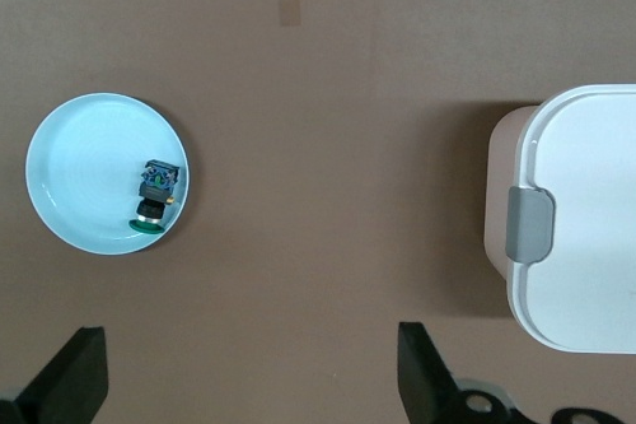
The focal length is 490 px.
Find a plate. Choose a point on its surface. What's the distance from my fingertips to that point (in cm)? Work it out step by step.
Where the fingertips would meet: pixel (255, 333), depth ≈ 16.4 cm
Plate: pixel (92, 147), depth ≈ 56.7 cm
Forward = object depth − fingertip depth = 56.7 − 16.4 = 40.3 cm
Right of the fingertips ≈ -21.3 cm
Down from the fingertips ≈ -6.2 cm
Distance = √(forward² + right² + down²) = √(40.3² + (-21.3)² + (-6.2)²) = 46.0 cm
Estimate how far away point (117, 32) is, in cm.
55.2
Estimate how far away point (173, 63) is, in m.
0.555
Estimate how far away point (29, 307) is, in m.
0.594
